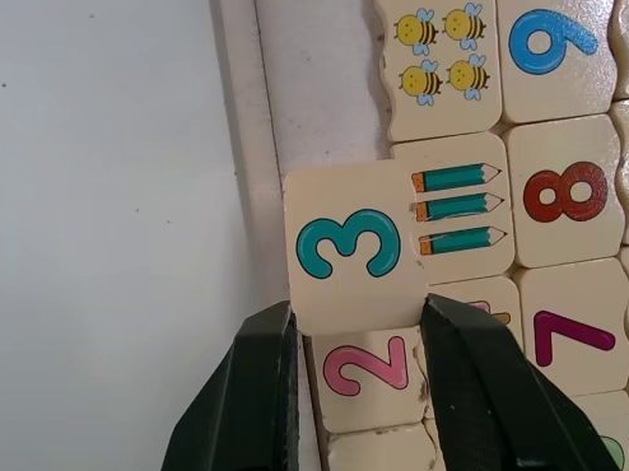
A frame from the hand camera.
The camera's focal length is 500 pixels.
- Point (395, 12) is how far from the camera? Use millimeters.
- 119mm
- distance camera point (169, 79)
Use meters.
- 0.122m
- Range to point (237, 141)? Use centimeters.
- 12.3cm
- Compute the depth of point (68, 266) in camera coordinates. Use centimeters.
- 12.5cm
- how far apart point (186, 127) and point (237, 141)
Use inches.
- 0.5in
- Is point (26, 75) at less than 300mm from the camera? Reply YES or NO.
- YES
